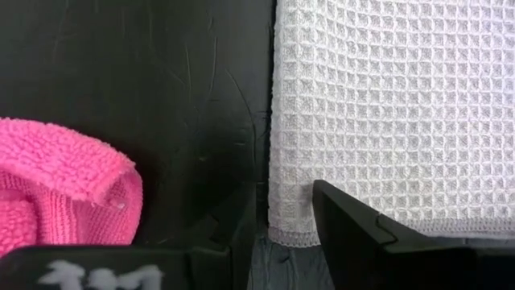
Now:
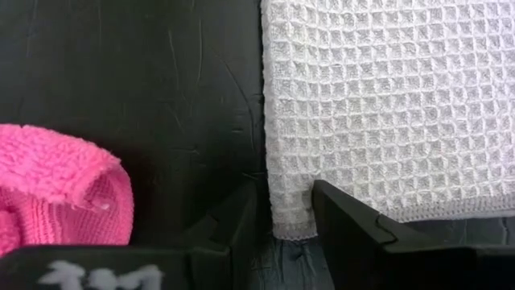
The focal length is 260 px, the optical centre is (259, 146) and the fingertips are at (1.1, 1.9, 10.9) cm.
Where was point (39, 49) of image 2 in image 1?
[65, 52]
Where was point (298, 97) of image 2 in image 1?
[303, 111]
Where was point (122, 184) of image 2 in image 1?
[135, 185]
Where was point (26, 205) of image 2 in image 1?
[45, 196]
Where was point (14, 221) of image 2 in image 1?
[33, 210]
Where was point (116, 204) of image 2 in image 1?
[126, 202]
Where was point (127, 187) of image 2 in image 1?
[139, 188]
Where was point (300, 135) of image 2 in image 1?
[303, 147]
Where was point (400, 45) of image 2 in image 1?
[405, 63]
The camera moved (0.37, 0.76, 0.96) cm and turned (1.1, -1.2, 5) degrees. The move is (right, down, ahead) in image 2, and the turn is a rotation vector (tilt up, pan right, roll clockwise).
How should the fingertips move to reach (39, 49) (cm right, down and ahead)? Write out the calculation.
In image 1: (65, 52)
Lens distortion: small
Corrected for the turn = (65, 52) rotated by (-1.1, 1.2, -5) degrees = (67, 76)
Shift in x = 67 − 39 = 28 px
Pixels from centre = 67 − 259 = -192 px
Depth = (focal length × move right − pixels from centre × move ahead) / shift = (260 × 0.37 − (-192) × 0.96) / 28 = (96.2 − (-184.32)) / 28 = 280.52 / 28 = 10.0 cm
Right of the camera ≈ -8.6 cm
Down from the camera ≈ -3.8 cm
Offset = (right, down, depth) − fingertips = (-8.6, -3.8, 10.0) − (1.1, 1.9, 10.9) = (-9.7, -5.7, -0.9) cm
Is that point where the fingertips would close? no
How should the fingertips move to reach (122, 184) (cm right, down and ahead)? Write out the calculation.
In image 1: (135, 185)
Lens distortion: small
Corrected for the turn = (135, 185) rotated by (-1.1, 1.2, -5) degrees = (145, 200)
Shift in x = 145 − 122 = 23 px
Pixels from centre = 145 − 259 = -114 px
Depth = (focal length × move right − pixels from centre × move ahead) / shift = (260 × 0.37 − (-114) × 0.96) / 23 = (96.2 − (-109.44)) / 23 = 205.64 / 23 = 8.9 cm
Right of the camera = (x − centre x) × depth / focal length = (122 − 259) × 8.9 / 260 = -4.7 cm
Down from the camera = (y − centre y) × depth / focal length = (184 − 146) × 8.9 / 260 = 1.3 cm
Offset = (right, down, depth) − fingertips = (-4.7, 1.3, 8.9) − (1.1, 1.9, 10.9) = (-5.8, -0.6, -2.0) cm
Is that point where the fingertips would close? no
